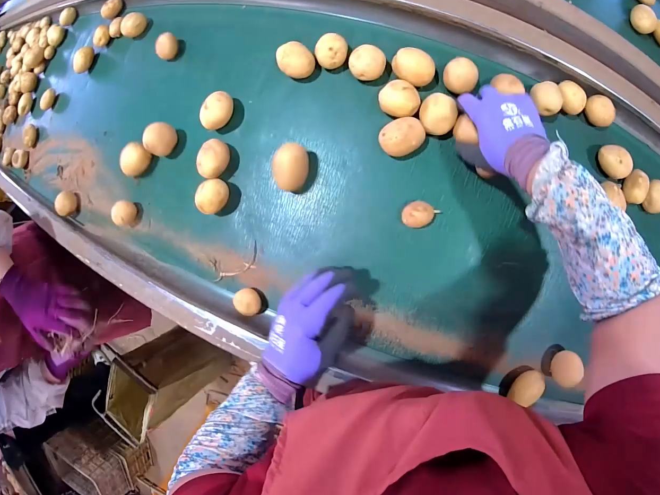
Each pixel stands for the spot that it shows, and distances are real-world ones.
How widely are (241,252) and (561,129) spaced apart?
20.35 inches

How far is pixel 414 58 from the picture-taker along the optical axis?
0.37 metres

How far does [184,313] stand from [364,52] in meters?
0.44

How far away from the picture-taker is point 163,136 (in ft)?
1.42

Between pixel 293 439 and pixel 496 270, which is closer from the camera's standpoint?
pixel 293 439

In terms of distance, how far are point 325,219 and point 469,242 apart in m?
0.20

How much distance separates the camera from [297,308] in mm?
352

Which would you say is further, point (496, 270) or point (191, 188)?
point (191, 188)

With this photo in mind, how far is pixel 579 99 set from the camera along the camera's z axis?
322 millimetres

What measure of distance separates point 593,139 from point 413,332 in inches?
16.28

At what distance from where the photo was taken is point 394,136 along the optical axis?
387 mm

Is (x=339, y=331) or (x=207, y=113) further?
(x=207, y=113)

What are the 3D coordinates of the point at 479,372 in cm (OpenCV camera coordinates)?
(21.6, 18.7, 42.1)

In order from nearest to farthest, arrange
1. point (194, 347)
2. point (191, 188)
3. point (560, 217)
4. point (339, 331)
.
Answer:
point (560, 217) < point (339, 331) < point (191, 188) < point (194, 347)

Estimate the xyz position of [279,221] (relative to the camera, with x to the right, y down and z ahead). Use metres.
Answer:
(-0.072, -0.036, 0.463)

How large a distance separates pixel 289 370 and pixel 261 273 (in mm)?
172

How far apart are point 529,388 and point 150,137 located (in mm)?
678

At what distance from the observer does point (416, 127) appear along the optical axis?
38.0 centimetres

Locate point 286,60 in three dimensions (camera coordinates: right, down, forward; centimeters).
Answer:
(-6.5, -25.7, 39.5)

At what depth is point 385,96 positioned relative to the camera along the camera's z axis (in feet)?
1.27

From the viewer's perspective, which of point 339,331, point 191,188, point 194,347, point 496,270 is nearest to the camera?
point 339,331

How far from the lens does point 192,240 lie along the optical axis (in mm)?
489

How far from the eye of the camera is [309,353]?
34.0cm
